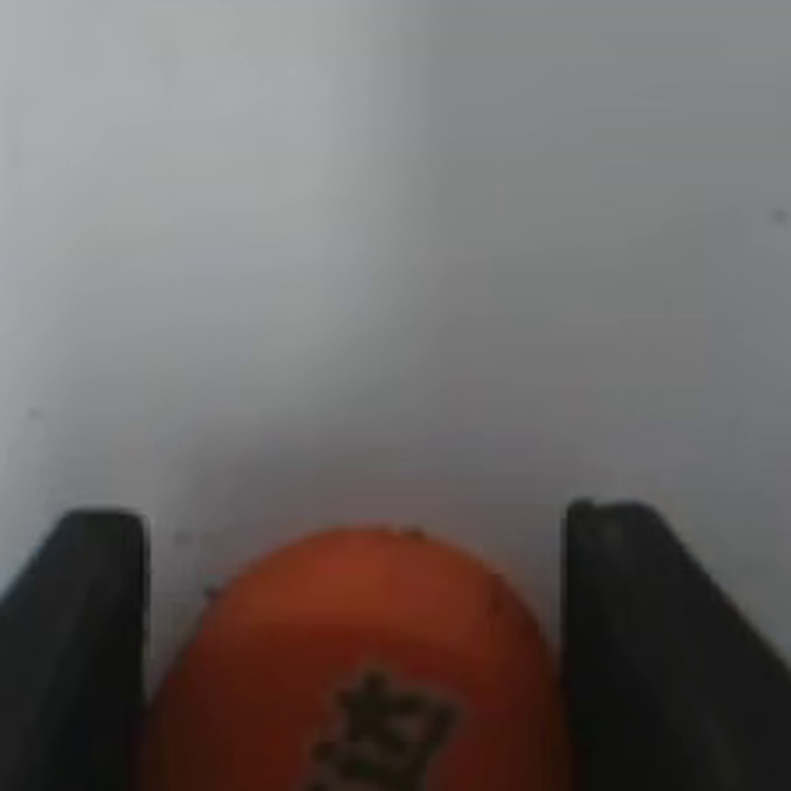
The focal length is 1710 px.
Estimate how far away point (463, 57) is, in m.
0.119
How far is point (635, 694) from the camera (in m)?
0.094
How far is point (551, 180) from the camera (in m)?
0.118
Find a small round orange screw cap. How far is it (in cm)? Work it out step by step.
Position in the image: (358, 789)
Opposite edges: (145, 784), (568, 784)
Size in pixels = 568 − 145 = 423 px
True size ≈ 2.7 cm
Depth = focal length × true size ÷ size in pixels = 1710 × 2.7 ÷ 423 = 10.9 cm
